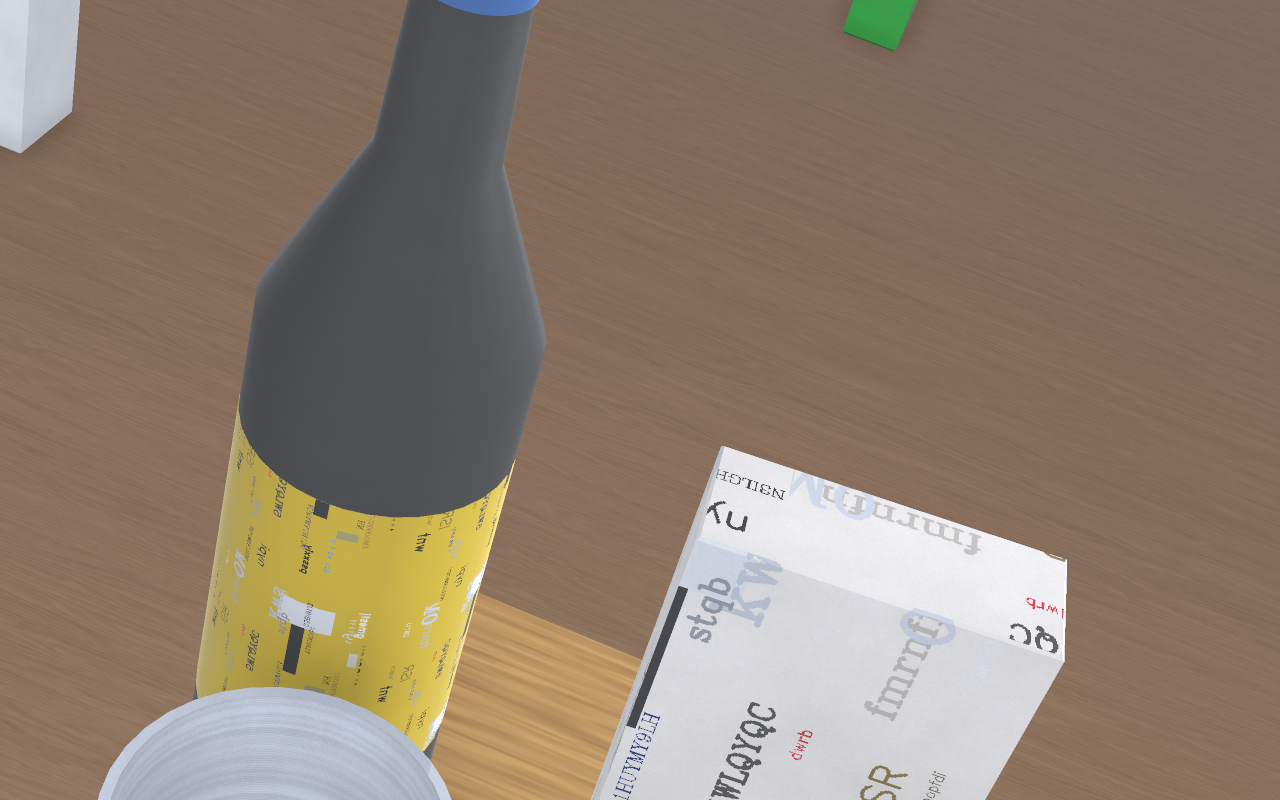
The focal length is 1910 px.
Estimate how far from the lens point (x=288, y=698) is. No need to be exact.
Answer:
0.51 metres.
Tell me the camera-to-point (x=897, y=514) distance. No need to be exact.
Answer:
0.49 metres.
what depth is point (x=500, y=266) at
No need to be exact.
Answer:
0.47 metres.
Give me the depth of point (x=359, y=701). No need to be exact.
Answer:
0.53 metres.
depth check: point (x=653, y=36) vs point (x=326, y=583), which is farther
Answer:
Point (x=653, y=36).
